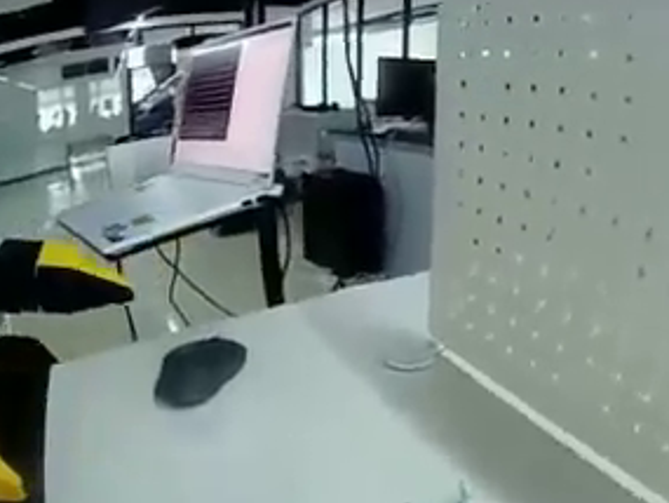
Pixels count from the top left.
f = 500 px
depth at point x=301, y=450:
35.1 centimeters
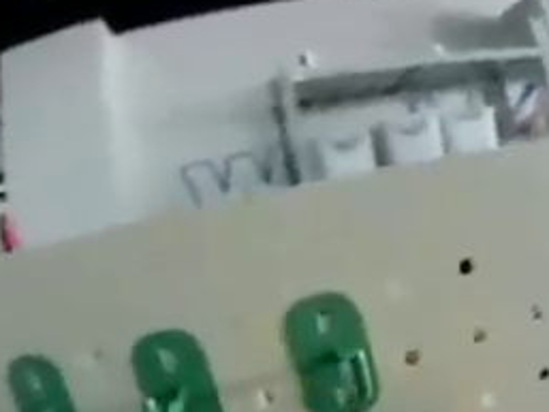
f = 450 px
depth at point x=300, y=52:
258.3 centimeters
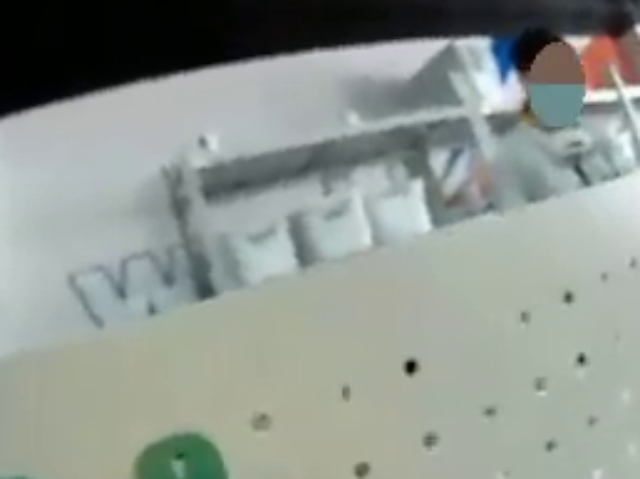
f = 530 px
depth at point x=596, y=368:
19.4 centimeters
